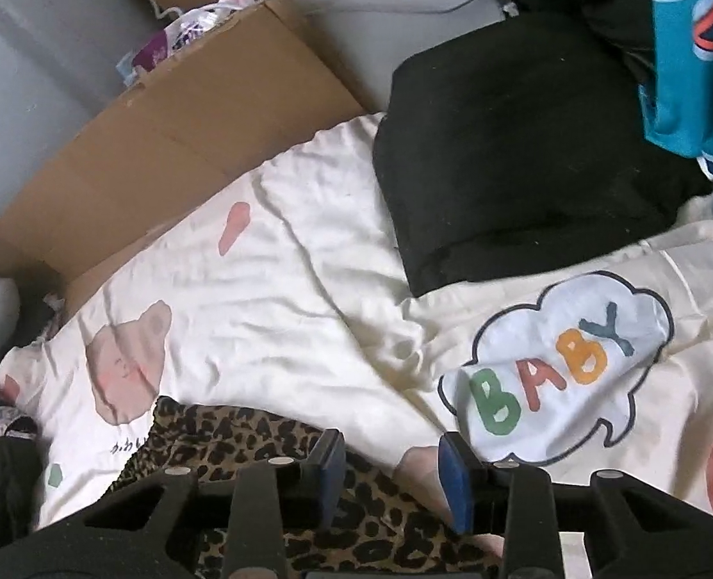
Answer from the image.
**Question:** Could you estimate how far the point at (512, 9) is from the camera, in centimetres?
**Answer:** approximately 47.0 centimetres

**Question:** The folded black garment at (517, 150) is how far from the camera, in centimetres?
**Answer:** approximately 37.2 centimetres

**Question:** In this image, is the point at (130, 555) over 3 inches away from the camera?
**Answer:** no

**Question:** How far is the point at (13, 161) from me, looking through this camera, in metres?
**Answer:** approximately 0.648 metres

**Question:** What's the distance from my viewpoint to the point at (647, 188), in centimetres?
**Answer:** approximately 30.5 centimetres

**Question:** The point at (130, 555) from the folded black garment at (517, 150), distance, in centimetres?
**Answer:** approximately 39.0 centimetres

